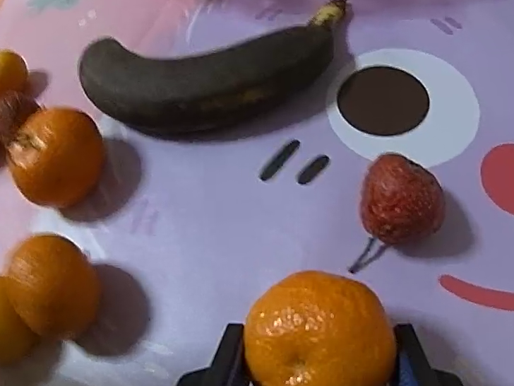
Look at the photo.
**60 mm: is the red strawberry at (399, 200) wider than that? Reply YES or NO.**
NO

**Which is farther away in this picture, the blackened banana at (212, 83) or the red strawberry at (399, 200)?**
The blackened banana, I'd say.

